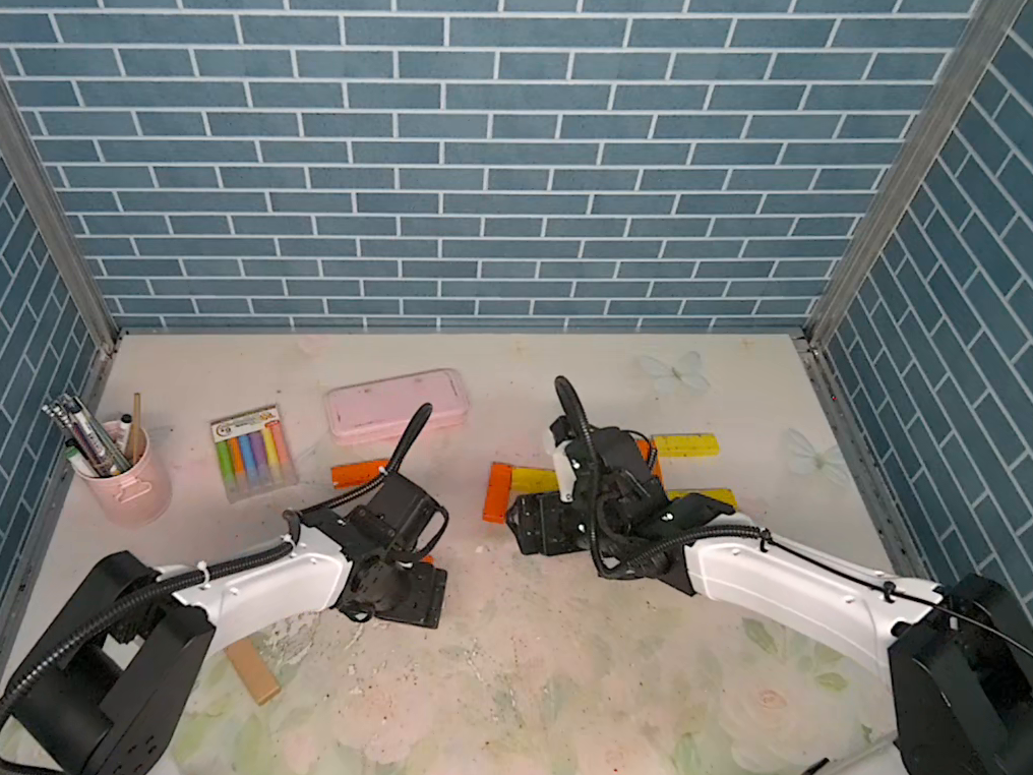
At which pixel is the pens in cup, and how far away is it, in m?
(89, 444), 0.932 m
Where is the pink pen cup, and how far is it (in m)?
(138, 496), 0.942 m
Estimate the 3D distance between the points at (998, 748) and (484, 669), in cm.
53.2
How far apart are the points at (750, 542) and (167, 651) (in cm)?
43.7
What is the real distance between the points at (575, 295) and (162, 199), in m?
0.649
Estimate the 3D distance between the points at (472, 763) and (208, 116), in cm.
85.7
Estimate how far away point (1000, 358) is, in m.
0.877
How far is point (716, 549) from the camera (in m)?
0.601
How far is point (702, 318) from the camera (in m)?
1.268
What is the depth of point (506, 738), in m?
0.838
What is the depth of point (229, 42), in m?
0.906
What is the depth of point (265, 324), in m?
1.268
